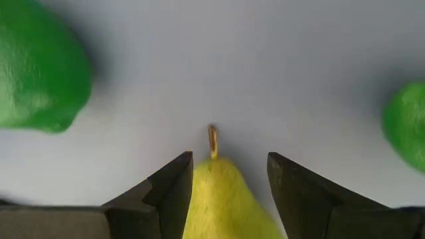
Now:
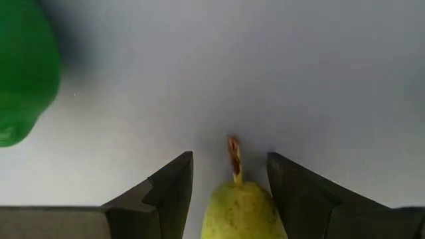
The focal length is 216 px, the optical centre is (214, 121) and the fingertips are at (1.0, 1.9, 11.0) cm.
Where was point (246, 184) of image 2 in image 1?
[220, 159]
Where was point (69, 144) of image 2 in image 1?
[87, 136]
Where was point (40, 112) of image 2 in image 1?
[77, 111]
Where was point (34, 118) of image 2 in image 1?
[73, 116]
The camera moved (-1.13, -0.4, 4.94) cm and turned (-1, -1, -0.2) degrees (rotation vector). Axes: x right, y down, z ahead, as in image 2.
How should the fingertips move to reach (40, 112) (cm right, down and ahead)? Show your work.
Same point in image 1: (77, 111)
Lens distortion: small
Without the rotation = (77, 111) rotated by (1, 1, 0.2) degrees = (82, 107)
Shift in x = 82 - 40 = 42 px
Pixels from centre = 82 - 214 = -132 px
Depth = (focal length * move right - pixels from centre * move ahead) / shift = (216 * (-1.13) - (-132) * 4.94) / 42 = (-244.08 - (-652.08)) / 42 = 408 / 42 = 9.7 cm
Right of the camera ≈ -8.0 cm
Down from the camera ≈ -0.4 cm
From the fingertips = (right, down, depth) - fingertips = (-8.0, -0.4, 9.7) - (1.0, 1.9, 11.0) = (-9.0, -2.3, -1.3) cm
Is that point where the fingertips would close? no
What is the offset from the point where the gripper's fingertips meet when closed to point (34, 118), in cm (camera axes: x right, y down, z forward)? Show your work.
Same point in image 1: (73, 116)
Lens distortion: small
Without the rotation = (73, 116) rotated by (1, 1, 0.2) degrees = (78, 112)
Shift in x = 78 - 34 = 44 px
Pixels from centre = 78 - 214 = -136 px
Depth = (focal length * move right - pixels from centre * move ahead) / shift = (216 * (-1.13) - (-136) * 4.94) / 44 = (-244.08 - (-671.84)) / 44 = 427.76 / 44 = 9.7 cm
Right of the camera = (x - centre x) * depth / focal length = (34 - 214) * 9.7 / 216 = -8.1 cm
Down from the camera = (y - centre y) * depth / focal length = (118 - 121) * 9.7 / 216 = -0.1 cm
From the fingertips = (right, down, depth) - fingertips = (-8.1, -0.1, 9.7) - (1.0, 1.9, 11.0) = (-9.1, -2.0, -1.3) cm
Is that point where the fingertips would close? no
